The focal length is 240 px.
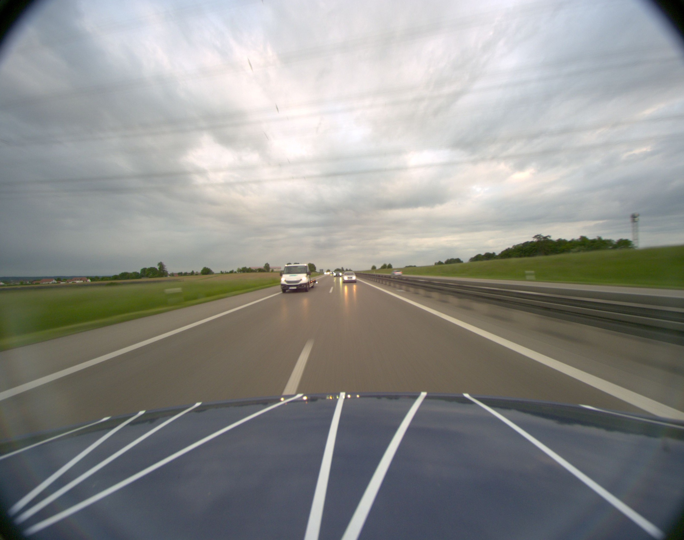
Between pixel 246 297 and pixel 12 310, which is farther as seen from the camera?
pixel 246 297

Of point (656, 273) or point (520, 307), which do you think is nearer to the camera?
point (520, 307)

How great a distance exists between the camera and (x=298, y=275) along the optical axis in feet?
60.2

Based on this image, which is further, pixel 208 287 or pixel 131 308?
pixel 208 287

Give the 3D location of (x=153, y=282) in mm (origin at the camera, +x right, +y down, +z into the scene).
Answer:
(-17059, 882, 21618)

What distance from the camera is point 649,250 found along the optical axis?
24.8 metres

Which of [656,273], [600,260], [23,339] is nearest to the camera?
[23,339]

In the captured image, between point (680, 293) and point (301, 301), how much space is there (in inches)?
816

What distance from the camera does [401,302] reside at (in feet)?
37.9

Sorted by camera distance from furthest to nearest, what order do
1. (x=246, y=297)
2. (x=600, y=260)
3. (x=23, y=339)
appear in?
(x=600, y=260), (x=246, y=297), (x=23, y=339)

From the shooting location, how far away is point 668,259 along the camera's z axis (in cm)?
1971

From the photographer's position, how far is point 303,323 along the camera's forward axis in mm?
7797

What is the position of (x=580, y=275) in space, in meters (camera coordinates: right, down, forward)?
(23.01, 0.27, 23.32)

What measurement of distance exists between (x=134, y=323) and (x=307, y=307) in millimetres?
6452

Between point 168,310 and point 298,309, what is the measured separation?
6185 millimetres

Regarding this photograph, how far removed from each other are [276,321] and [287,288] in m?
9.48

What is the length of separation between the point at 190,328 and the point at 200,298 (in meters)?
10.3

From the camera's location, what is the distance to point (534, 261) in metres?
35.7

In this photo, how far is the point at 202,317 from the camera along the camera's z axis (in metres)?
9.59

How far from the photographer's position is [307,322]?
787 cm

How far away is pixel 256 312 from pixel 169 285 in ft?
49.3

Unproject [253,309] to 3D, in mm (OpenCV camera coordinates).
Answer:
(-4144, 1688, 11110)

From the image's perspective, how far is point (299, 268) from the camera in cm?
1913
